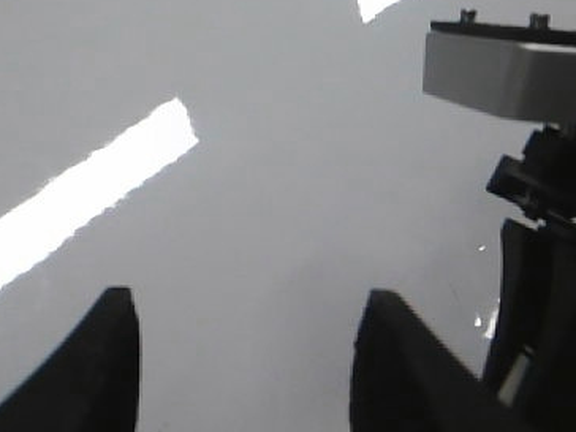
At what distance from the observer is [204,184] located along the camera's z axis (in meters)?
0.399

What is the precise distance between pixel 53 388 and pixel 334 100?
37.1 cm

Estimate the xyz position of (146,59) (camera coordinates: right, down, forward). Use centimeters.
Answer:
(-7.9, -8.7, 42.6)

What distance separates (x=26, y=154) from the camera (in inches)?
15.09

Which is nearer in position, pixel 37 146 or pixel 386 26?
pixel 37 146

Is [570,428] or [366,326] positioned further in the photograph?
[570,428]

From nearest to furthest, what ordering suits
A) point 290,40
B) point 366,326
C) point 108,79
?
point 366,326
point 108,79
point 290,40

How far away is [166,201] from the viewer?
1.277 ft

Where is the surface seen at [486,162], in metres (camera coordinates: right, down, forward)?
(0.111, -0.031, 0.443)

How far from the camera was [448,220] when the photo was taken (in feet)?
1.379

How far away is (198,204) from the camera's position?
0.392m

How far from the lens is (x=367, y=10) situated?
47.9 centimetres

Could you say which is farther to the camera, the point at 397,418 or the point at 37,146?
the point at 37,146

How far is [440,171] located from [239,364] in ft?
0.520

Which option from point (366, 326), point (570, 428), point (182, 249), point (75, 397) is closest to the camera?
point (75, 397)

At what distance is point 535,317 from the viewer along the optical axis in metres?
0.294

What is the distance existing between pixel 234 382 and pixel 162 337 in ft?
0.124

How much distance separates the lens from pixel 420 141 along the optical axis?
1.449 feet

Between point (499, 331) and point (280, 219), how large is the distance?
0.135 meters

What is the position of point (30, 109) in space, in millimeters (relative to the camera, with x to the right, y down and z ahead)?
(-133, -54, 395)

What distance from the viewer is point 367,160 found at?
428 mm

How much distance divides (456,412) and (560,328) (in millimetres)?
204

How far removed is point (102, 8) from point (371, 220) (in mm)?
195
